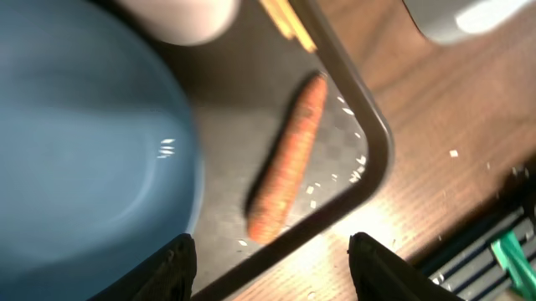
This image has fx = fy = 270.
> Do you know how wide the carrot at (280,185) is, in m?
0.023
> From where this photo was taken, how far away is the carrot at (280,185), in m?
0.193
